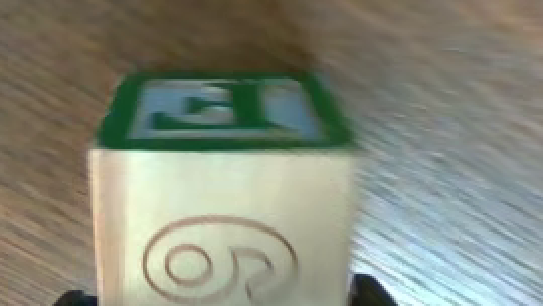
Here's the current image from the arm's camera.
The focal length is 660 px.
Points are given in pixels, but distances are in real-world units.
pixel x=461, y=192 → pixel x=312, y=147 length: 45 millimeters
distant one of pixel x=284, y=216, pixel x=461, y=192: pixel x=461, y=192
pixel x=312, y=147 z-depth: 75 millimeters
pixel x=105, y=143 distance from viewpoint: 75 millimeters
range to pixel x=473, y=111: 106 millimeters
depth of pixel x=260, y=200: 75 millimeters
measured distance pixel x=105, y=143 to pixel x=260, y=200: 19 millimeters
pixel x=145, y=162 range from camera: 74 millimeters
